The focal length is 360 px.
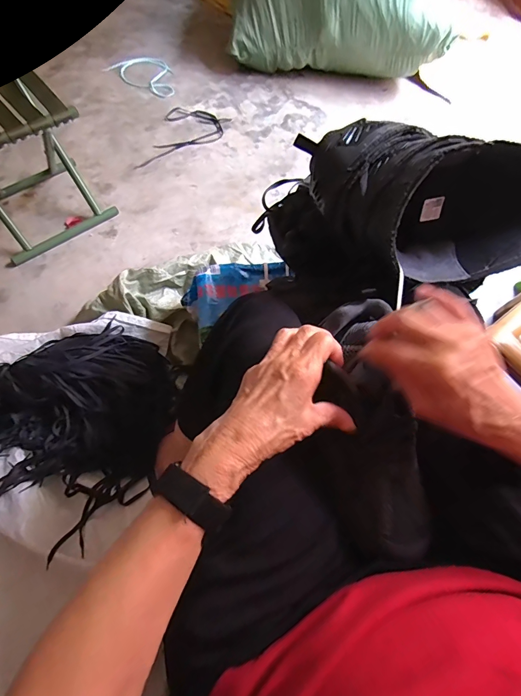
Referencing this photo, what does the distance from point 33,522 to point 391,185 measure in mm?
756

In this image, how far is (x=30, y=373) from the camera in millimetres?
693

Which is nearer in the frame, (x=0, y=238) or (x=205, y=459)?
(x=205, y=459)

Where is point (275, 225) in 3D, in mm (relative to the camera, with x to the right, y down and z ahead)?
(24, -196, 573)

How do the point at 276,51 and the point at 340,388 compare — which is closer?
the point at 340,388

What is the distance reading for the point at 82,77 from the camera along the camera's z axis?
1291 millimetres

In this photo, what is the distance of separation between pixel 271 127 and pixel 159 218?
54.9 cm

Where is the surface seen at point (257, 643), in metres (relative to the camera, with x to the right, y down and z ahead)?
(-0.002, 0.226, 0.274)

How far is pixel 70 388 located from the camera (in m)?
0.688

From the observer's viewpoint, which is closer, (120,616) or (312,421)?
(120,616)

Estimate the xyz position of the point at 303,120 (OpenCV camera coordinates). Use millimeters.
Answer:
(151, -804, 1271)

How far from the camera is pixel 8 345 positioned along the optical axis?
2.674 feet

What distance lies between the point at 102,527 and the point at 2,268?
72.7cm

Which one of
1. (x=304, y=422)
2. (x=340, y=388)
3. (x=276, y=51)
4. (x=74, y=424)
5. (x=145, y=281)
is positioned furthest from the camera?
(x=276, y=51)

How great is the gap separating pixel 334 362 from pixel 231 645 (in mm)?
240

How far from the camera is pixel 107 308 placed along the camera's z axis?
2.653ft

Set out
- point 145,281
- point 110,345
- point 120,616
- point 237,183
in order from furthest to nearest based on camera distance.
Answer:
point 237,183, point 145,281, point 110,345, point 120,616

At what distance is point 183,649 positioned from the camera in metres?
0.300

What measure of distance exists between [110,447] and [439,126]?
1.694 m

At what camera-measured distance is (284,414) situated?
27.8 cm

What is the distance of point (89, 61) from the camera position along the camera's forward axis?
1338 mm

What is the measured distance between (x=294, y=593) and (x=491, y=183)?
45.8cm

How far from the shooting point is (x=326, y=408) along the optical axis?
1.036 feet
